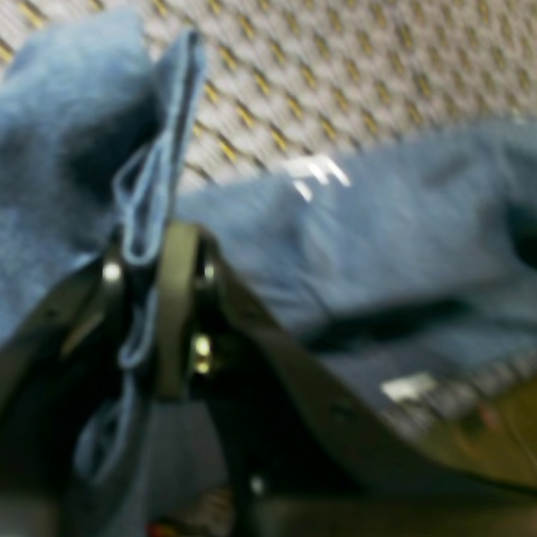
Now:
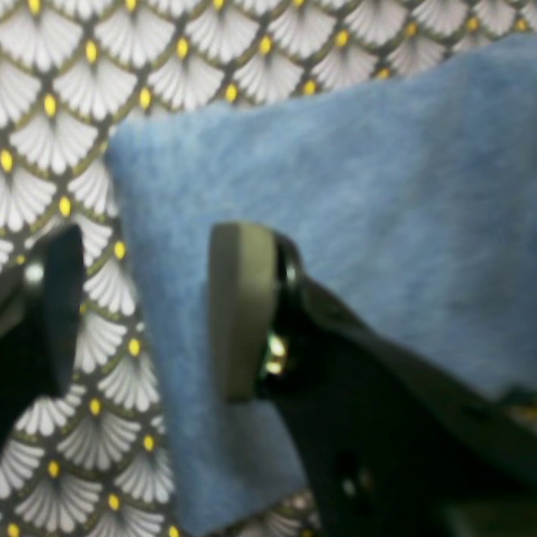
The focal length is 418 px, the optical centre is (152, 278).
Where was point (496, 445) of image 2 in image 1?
on the gripper
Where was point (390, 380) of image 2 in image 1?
on the gripper
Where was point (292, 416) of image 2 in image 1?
on the gripper
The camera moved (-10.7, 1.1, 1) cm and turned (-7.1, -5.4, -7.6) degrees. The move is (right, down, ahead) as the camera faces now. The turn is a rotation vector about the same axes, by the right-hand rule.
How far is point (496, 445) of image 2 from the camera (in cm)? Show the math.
In image 1: it moves with the camera, so can't triangulate
Depth ≈ 5.3 cm
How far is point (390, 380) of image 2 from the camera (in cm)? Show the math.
In image 1: it moves with the camera, so can't triangulate
Depth ≈ 6.5 cm
